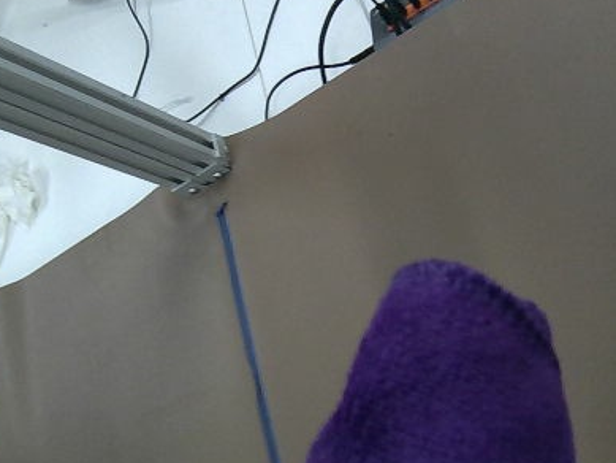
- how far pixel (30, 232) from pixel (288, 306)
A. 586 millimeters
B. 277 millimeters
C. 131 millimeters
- A
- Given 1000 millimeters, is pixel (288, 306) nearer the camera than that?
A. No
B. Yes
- B
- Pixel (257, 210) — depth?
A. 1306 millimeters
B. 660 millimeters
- B
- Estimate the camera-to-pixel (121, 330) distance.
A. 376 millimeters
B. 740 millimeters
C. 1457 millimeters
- B
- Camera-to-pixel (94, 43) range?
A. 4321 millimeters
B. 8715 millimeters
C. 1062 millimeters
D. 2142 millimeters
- C
